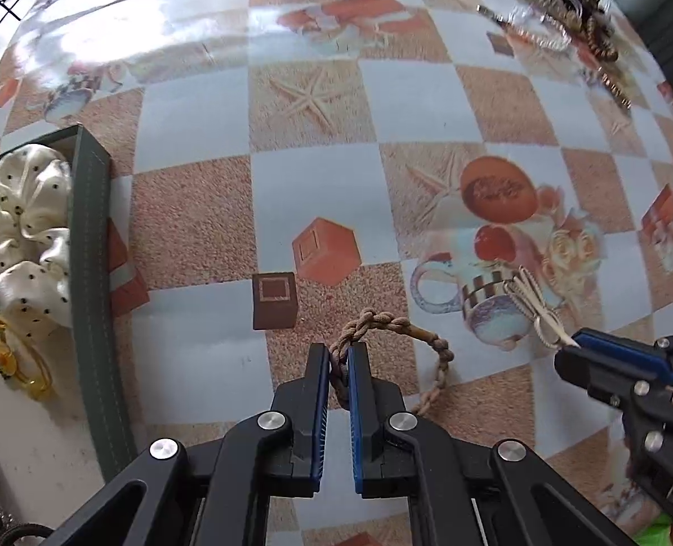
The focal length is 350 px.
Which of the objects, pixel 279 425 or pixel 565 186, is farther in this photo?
pixel 565 186

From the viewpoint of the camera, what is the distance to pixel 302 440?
0.076 m

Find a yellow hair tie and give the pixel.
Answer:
[17, 366]

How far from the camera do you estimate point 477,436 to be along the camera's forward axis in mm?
151

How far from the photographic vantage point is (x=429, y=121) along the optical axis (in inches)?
7.09

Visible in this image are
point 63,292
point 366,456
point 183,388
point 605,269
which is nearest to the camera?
point 366,456

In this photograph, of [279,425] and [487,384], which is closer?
[279,425]

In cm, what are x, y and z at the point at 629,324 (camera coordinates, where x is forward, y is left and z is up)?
(17.3, -20.0, -3.7)

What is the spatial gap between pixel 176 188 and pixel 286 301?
0.263ft

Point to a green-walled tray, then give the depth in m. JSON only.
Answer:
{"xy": [90, 239], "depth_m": 0.131}

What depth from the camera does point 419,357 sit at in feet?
0.509

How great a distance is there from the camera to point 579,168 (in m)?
0.189

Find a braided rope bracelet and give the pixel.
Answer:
(434, 357)

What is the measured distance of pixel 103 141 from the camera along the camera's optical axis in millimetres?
159

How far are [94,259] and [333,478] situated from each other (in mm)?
150

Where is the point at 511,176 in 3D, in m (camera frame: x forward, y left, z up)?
(0.180, -0.103, 0.056)

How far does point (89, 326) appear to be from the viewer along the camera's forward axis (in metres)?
0.119

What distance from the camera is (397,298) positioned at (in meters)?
0.160

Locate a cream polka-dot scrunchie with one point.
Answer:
[29, 228]

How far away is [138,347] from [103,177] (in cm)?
8.9

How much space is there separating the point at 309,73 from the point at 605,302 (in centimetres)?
23.3
